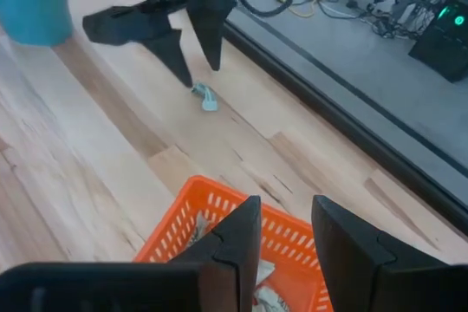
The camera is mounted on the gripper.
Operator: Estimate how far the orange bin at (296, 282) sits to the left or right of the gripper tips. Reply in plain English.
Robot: 2.2 centimeters right, approximately.
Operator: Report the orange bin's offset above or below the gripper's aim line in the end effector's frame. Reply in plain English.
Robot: A correction of 13.6 centimeters down.
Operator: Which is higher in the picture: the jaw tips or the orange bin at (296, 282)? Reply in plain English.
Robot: In the picture, the jaw tips appear higher than the orange bin at (296, 282).
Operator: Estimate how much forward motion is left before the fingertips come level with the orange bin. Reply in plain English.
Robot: The orange bin: 10.0 centimeters.
